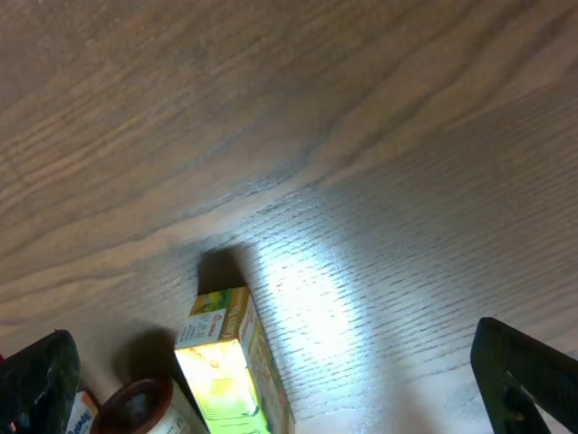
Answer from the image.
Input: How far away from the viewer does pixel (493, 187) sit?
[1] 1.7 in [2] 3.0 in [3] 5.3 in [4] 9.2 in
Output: 4
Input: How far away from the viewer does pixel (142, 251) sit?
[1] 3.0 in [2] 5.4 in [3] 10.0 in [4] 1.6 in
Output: 3
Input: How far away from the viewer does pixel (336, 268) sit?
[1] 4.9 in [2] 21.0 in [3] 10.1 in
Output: 3
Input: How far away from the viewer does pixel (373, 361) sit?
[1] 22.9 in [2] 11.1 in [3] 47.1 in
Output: 2
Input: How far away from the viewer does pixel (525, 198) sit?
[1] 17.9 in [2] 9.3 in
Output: 2
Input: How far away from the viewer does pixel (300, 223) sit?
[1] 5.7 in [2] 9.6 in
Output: 2
